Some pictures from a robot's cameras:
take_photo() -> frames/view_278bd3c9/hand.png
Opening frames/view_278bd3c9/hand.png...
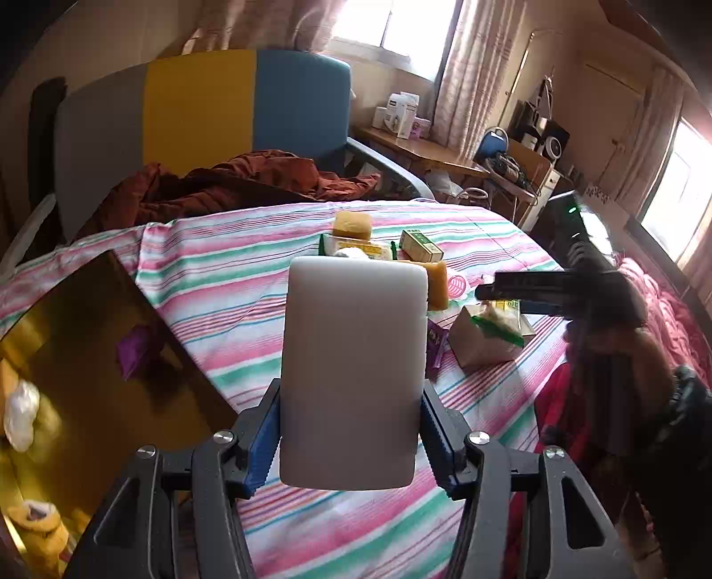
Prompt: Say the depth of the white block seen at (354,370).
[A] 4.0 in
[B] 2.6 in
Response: A

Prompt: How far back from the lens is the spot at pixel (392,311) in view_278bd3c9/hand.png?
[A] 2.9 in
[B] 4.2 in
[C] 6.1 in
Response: B

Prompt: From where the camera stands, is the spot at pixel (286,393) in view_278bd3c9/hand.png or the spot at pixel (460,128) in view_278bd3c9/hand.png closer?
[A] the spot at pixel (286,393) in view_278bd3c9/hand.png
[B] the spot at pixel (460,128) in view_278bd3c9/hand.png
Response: A

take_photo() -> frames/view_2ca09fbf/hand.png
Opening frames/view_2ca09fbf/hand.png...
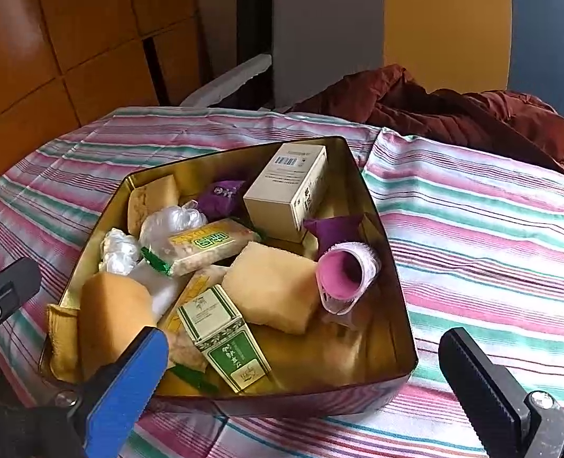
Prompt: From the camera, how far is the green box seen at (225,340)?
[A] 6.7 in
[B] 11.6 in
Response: A

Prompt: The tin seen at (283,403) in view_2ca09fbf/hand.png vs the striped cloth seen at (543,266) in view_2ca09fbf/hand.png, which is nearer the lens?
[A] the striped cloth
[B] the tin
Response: B

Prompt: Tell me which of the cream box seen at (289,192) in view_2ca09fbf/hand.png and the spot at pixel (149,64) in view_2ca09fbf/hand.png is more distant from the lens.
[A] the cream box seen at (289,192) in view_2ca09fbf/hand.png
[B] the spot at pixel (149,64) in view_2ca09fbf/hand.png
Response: B

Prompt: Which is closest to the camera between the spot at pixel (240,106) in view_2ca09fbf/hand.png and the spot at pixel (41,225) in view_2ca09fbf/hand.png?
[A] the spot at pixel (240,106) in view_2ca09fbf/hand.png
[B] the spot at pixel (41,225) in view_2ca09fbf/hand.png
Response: B

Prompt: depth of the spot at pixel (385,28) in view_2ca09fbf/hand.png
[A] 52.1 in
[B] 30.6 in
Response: B

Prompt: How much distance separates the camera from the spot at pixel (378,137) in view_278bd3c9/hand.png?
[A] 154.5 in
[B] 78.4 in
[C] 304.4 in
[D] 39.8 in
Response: D

